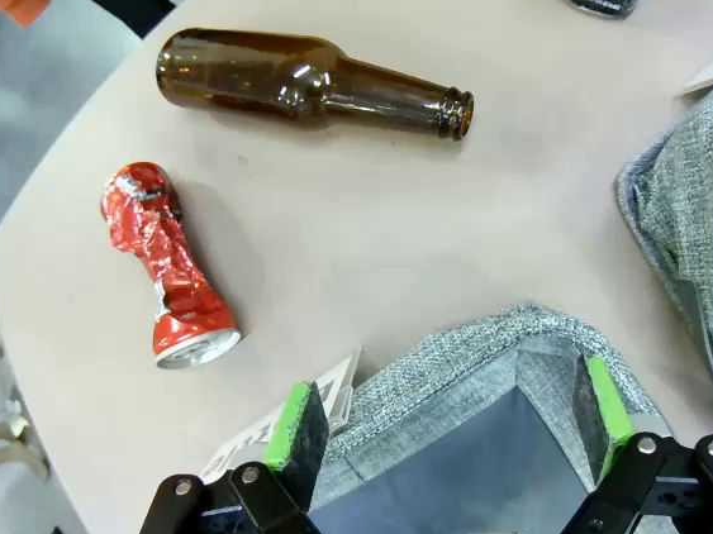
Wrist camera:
Looking through the camera, the surface at (103, 316) is about 32 cm away.
Of the surface at (90, 529) and the table at (461, 229), the more remote from the camera is the surface at (90, 529).
Comparing how far the brown bottle at (298, 82) and the surface at (33, 529) are from the camera, the nearer is the brown bottle at (298, 82).
Out of the surface at (65, 304) and the surface at (328, 532), closest to the camera is the surface at (328, 532).
In this image, the depth of the surface at (37, 132) is roughly 169 cm.
The distance from the camera to the surface at (523, 163) comes out to 24 cm.
distance from the brown bottle at (298, 82) to the table at (461, 229) is roughly 12 cm
